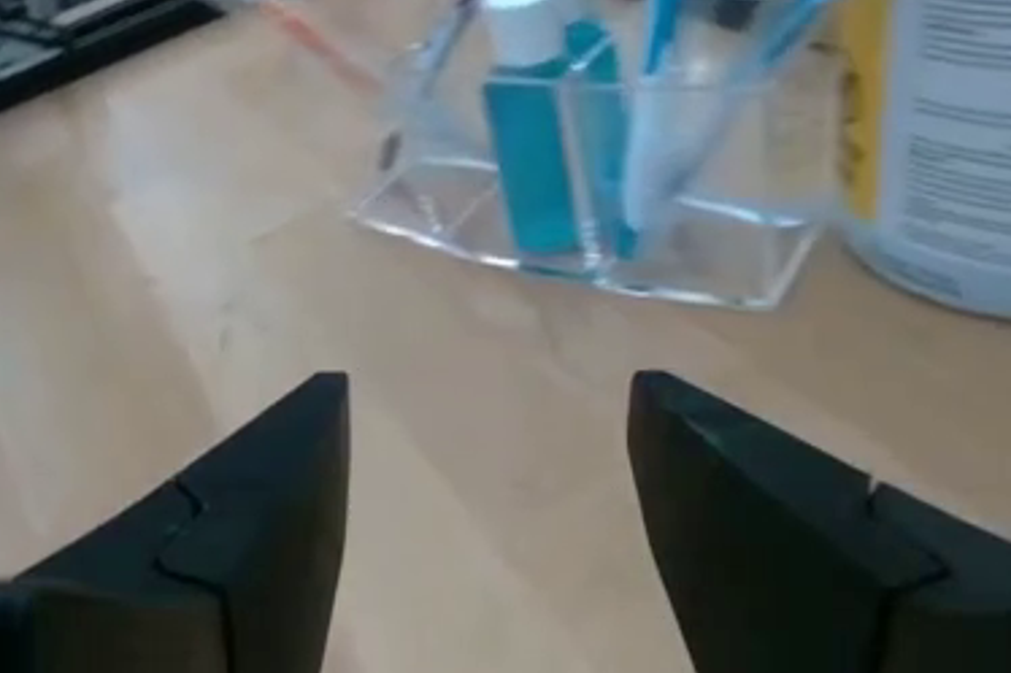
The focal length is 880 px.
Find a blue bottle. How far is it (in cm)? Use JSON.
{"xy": [523, 20], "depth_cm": 26.6}
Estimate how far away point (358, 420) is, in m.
0.28
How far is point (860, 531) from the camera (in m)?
0.07
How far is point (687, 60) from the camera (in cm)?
28.5
